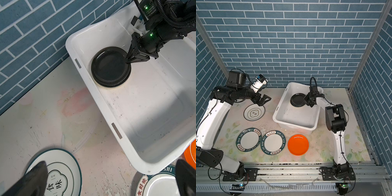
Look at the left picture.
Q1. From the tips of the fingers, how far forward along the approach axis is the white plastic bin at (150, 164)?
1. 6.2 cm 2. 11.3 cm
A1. 2

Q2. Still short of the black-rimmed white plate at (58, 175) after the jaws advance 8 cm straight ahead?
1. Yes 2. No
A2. 1

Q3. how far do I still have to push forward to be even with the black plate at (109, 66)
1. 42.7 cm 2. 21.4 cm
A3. 1

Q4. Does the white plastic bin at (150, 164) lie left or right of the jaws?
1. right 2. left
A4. 1

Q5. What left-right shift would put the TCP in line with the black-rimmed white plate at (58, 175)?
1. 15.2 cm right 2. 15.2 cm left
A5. 2

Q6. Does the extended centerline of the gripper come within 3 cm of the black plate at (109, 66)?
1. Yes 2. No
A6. 2

